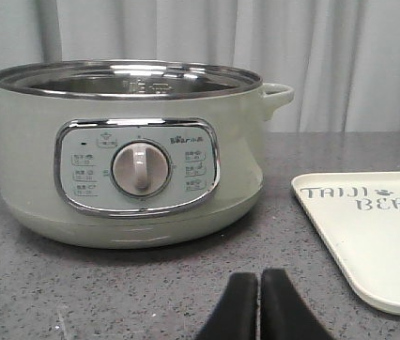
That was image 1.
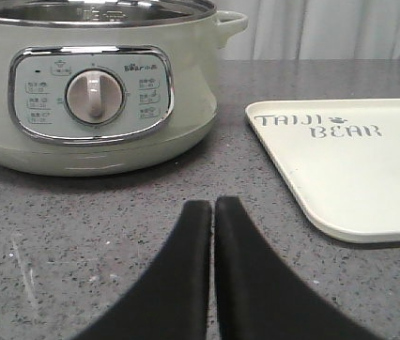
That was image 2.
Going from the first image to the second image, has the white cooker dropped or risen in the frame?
risen
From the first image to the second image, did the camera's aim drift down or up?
down
